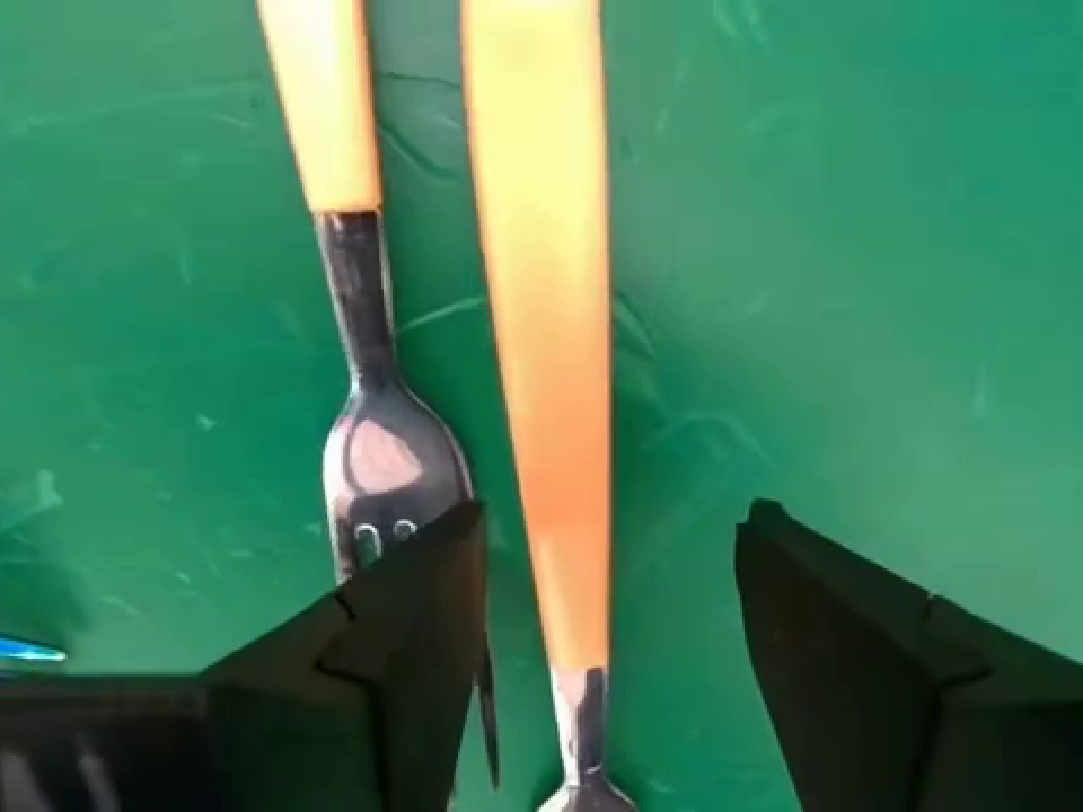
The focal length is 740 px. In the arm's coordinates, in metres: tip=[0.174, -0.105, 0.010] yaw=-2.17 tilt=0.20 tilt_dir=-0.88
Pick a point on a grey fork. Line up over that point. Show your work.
Grey fork: pixel (393, 465)
Where the gripper would land: (588, 495)
Gap right in the image ≈ -0.034 m
Gap up in the image ≈ 0.004 m
Image right, in the arm's axes = (cos(yaw), sin(yaw)) = (cos(-2.17), sin(-2.17)) = (-0.564, -0.826)
Image up, in the arm's axes = (-sin(yaw), cos(yaw)) = (0.826, -0.564)
Move = gap right × image right + gap up × image up = -0.034 × (-0.564, -0.826) + 0.004 × (0.826, -0.564) = (0.022, 0.026) m
Target = tip + move = (0.174, -0.105) + (0.022, 0.026) = (0.196, -0.079) m
Length of the move = √(0.022² + 0.026²) = 0.034 m
Lined up to begin with (within 0.02 m)? 0.034 ≥ 0.02, so no
